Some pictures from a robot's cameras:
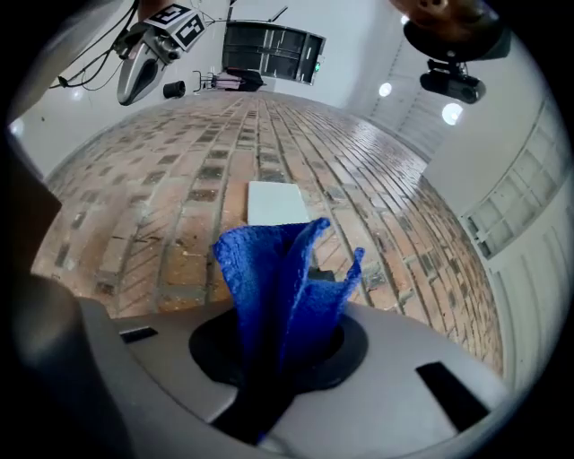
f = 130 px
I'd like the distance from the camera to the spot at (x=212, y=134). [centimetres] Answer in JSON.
{"estimate_cm": 35.2}
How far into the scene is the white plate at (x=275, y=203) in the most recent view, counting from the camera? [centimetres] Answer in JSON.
{"estimate_cm": 20.3}
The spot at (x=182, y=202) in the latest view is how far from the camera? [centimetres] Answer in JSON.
{"estimate_cm": 18.1}
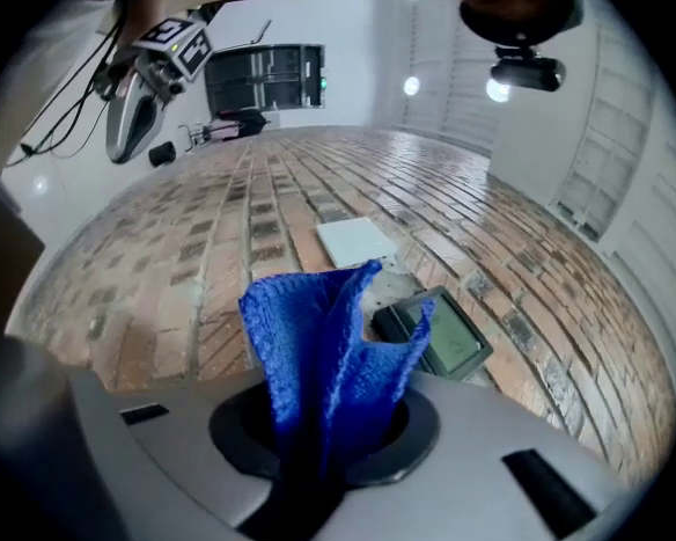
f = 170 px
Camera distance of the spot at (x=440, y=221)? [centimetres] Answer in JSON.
{"estimate_cm": 30.5}
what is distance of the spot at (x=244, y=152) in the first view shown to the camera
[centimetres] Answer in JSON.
{"estimate_cm": 30.2}
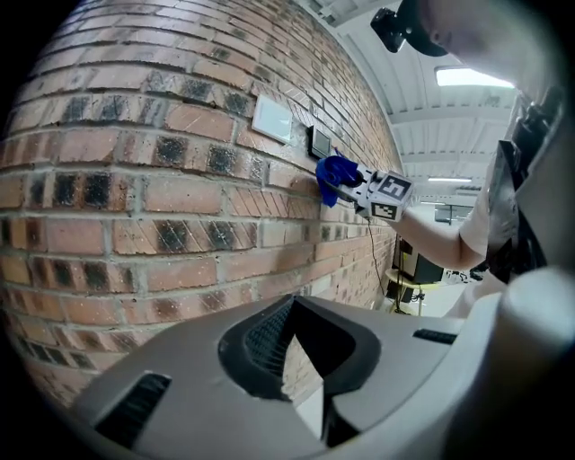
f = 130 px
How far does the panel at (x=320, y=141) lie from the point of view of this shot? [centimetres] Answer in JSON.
{"estimate_cm": 33.1}
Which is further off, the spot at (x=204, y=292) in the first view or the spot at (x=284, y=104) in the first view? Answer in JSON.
{"estimate": "spot at (x=284, y=104) in the first view"}
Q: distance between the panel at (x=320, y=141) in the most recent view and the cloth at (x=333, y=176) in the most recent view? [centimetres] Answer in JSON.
{"estimate_cm": 13.8}
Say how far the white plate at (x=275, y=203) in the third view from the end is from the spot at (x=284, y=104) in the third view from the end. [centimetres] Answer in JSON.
{"estimate_cm": 145.7}
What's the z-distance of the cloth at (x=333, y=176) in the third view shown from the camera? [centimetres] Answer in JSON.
{"estimate_cm": 27.8}
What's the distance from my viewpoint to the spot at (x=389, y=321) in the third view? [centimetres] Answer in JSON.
{"estimate_cm": 5.9}
